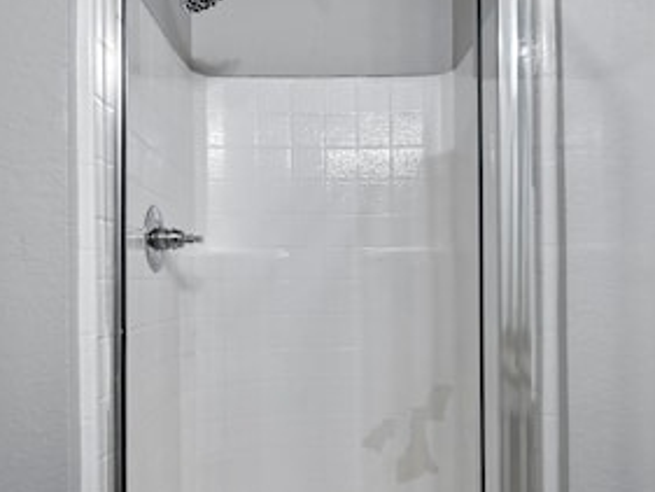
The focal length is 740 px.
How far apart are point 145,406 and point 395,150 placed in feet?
2.51

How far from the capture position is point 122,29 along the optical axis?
4.17 feet

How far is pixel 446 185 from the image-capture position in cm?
148

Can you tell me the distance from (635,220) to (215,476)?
1403 millimetres

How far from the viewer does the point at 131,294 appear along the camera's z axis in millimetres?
1312

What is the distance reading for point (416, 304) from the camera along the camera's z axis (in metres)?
1.62

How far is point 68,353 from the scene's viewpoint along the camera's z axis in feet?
3.45

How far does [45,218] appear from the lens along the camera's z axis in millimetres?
1052

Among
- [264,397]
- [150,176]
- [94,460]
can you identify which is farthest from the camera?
[264,397]

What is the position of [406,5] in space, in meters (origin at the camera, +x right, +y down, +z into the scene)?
(0.17, -0.52, 1.65)

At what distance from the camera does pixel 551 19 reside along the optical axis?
0.88 metres

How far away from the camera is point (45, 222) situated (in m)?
1.05

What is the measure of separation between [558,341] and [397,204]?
2.88ft

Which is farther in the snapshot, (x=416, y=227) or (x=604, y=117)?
(x=416, y=227)

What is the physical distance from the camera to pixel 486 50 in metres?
1.23

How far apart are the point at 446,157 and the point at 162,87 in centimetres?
61

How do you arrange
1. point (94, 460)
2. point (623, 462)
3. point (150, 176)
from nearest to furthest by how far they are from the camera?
point (623, 462), point (94, 460), point (150, 176)

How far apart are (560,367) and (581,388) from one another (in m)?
0.09

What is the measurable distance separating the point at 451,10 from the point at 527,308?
0.75 metres

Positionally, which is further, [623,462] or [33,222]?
[33,222]

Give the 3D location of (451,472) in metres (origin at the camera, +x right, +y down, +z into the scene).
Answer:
(0.23, 0.42, 1.35)

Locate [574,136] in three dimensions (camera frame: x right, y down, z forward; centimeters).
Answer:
(26, -11, 78)
